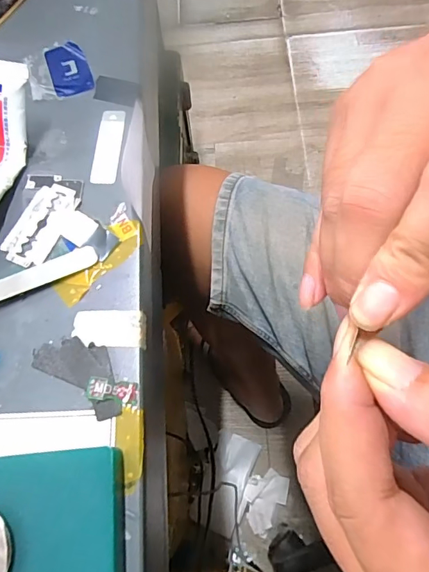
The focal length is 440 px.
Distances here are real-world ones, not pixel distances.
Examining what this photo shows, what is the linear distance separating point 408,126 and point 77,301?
14.2 cm

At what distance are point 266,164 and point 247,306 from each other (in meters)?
0.678

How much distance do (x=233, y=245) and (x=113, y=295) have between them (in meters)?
0.266

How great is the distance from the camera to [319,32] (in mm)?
1197

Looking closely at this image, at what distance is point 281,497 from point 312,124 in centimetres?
83.9

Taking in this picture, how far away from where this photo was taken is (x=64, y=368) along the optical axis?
0.580ft

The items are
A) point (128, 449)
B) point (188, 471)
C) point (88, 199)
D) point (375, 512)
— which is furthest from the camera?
point (188, 471)

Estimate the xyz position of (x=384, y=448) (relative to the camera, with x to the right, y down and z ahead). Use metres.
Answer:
(0.048, 0.045, 0.132)

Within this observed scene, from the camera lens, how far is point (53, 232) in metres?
0.198

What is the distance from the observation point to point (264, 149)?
1066mm

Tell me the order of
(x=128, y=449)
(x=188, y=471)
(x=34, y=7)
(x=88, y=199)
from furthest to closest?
(x=188, y=471), (x=34, y=7), (x=88, y=199), (x=128, y=449)

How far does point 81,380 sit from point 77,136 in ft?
0.404

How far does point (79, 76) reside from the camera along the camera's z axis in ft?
0.756

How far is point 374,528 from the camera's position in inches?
4.91

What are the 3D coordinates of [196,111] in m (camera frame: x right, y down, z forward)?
(-0.048, -0.458, 1.112)

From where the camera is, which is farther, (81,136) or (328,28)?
(328,28)

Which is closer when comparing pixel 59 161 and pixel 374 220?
pixel 374 220

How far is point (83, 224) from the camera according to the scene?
0.199m

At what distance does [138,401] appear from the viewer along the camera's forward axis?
0.570 feet

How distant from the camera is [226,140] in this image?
1.084m

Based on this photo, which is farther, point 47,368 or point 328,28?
point 328,28

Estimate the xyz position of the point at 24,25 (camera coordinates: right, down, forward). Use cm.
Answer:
(-11.5, -15.8, 24.9)

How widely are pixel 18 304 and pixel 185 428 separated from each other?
0.706m
